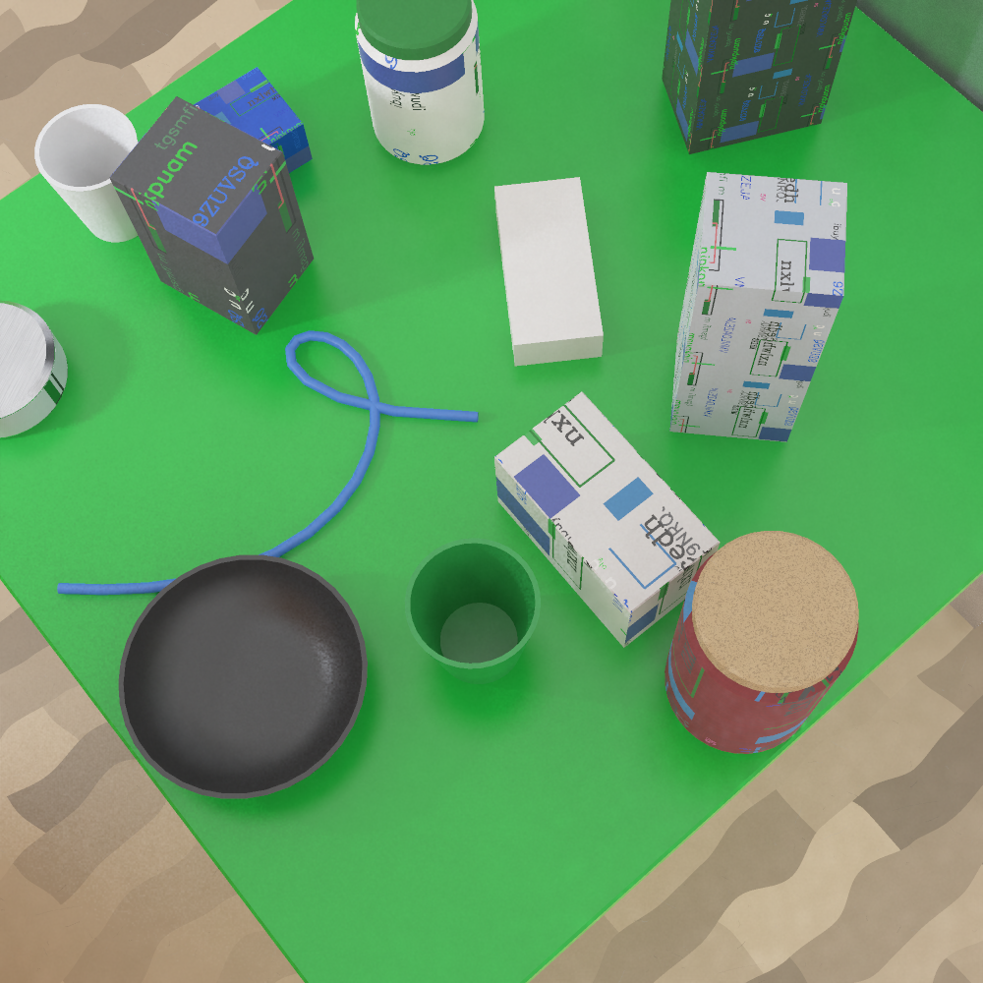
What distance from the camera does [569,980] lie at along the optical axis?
142.9 centimetres

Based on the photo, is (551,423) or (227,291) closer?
(551,423)

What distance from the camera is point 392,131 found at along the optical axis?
95.7 cm

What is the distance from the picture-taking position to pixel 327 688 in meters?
0.85

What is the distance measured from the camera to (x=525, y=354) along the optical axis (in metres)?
0.92

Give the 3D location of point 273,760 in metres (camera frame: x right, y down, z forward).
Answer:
(-0.126, 0.155, 0.835)

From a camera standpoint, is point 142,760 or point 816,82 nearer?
point 142,760

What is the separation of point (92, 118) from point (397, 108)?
196 millimetres

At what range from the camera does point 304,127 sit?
39.51 inches

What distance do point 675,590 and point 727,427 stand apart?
12.3cm

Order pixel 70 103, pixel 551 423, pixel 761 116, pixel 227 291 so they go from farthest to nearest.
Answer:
1. pixel 70 103
2. pixel 761 116
3. pixel 227 291
4. pixel 551 423

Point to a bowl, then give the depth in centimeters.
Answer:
[243,676], 85.8 centimeters

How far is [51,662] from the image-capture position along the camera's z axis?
1.57 metres

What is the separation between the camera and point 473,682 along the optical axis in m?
0.85

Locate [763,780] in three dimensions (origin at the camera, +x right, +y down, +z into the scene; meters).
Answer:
(0.281, 0.299, 1.493)

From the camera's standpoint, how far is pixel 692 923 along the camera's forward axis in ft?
4.74

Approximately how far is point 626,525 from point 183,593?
264 mm

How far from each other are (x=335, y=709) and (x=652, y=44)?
51.7 centimetres
